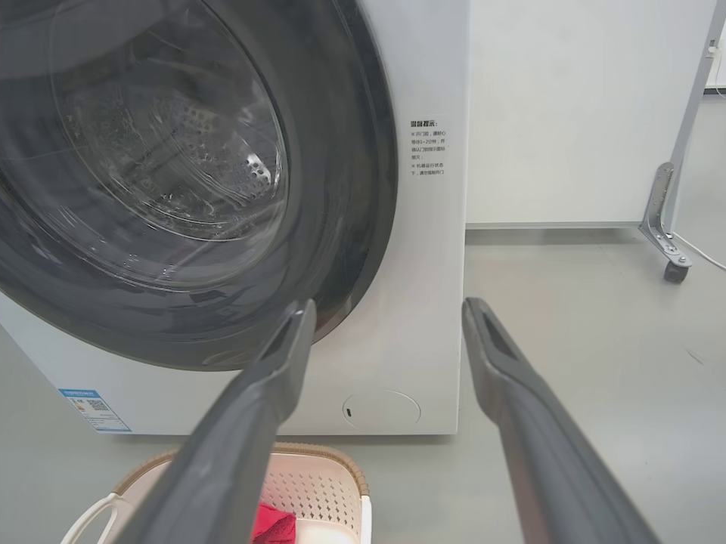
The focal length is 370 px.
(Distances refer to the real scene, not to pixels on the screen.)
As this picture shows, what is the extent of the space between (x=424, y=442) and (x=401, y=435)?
40 millimetres

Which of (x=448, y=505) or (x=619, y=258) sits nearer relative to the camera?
(x=448, y=505)

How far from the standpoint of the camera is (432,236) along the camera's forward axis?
38.9 centimetres

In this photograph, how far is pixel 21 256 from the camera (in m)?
0.434

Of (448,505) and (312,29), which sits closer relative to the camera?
(312,29)

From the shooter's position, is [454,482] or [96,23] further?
[454,482]

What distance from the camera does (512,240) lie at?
112.5cm

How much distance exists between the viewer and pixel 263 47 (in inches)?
12.41

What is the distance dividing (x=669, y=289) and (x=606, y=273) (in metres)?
0.139

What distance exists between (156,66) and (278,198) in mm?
162

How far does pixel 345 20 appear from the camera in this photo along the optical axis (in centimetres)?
28.5

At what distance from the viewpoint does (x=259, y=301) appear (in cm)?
42.1

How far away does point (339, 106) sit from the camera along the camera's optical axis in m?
0.314

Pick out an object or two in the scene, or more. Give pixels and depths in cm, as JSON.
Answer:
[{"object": "basket", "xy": [314, 476], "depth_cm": 43.2}]

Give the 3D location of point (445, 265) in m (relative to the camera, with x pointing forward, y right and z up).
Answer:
(0.405, 0.090, 0.008)

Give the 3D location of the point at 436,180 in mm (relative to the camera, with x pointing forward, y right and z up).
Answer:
(361, 71, 89)

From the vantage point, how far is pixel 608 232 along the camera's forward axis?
3.353 ft

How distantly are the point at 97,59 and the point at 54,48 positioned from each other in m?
0.035
